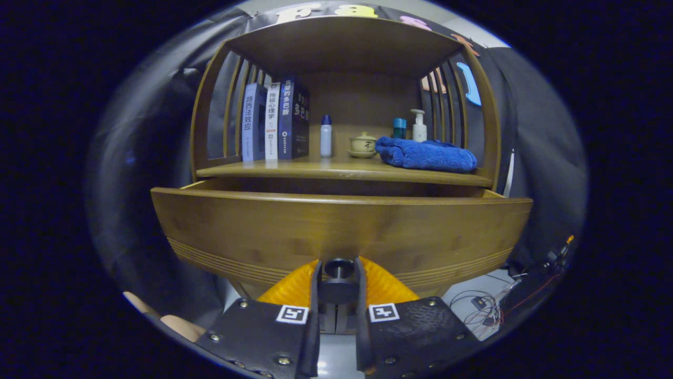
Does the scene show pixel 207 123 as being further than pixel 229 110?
No

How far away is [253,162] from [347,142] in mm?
325

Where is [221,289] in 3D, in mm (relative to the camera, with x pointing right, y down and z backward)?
(-594, 531, -570)

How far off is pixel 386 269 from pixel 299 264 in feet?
0.276

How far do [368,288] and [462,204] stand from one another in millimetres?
116

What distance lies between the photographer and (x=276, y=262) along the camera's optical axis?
0.486 feet

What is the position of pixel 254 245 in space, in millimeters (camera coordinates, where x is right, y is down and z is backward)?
(-82, 53, -143)

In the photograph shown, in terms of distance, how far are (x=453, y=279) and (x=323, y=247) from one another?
17.5 centimetres

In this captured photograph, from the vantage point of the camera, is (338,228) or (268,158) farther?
(268,158)

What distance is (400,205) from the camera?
5.11 inches

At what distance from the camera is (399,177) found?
8.86 inches

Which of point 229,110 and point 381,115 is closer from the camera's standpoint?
point 229,110

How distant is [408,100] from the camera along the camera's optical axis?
488 mm

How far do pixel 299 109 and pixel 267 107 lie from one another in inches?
3.67

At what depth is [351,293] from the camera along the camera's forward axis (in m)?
0.104

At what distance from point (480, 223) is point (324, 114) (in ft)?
1.850

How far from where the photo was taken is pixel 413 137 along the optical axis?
18.48 inches

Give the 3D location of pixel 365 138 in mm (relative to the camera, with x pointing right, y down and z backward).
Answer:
(66, -176, -432)

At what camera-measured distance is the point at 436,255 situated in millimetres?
146

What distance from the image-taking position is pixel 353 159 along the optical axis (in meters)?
0.408

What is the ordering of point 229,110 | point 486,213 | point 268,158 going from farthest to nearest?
point 268,158 → point 229,110 → point 486,213

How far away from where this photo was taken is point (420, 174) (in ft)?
0.748

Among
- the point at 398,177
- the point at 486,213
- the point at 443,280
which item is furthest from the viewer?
the point at 398,177
